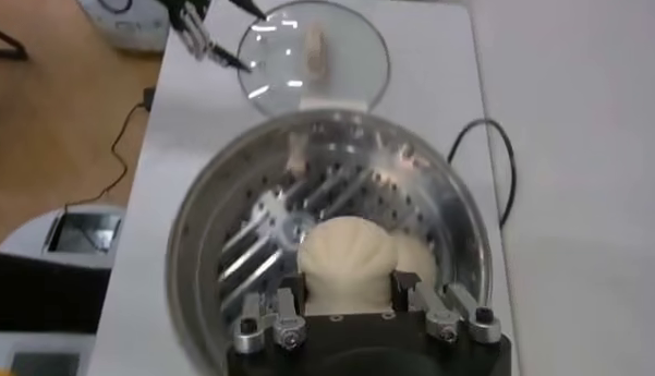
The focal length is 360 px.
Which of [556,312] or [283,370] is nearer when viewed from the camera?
[283,370]

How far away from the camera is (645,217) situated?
323 mm

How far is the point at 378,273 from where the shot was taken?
216 millimetres

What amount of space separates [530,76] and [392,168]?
28.1 cm

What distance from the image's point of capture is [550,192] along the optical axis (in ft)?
1.518

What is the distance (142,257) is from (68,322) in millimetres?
538

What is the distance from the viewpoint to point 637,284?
325 mm

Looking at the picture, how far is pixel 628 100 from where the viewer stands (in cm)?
35.8

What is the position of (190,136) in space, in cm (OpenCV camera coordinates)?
(-23.5, -8.7, 61.7)

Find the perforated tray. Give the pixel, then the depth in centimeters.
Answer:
(251, 249), 39.7 centimeters

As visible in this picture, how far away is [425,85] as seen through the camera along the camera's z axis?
0.670 meters

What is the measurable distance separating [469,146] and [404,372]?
1.867 ft

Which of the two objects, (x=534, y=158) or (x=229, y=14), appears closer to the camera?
(x=534, y=158)

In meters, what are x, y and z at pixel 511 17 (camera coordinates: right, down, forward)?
(0.306, -0.282, 0.598)

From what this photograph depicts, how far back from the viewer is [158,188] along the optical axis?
57.8cm

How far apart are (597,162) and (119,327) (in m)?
0.638

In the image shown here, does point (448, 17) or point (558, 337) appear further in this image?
point (448, 17)

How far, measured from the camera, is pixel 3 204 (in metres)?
1.293

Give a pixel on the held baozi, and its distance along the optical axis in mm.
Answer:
[346, 263], 218 mm
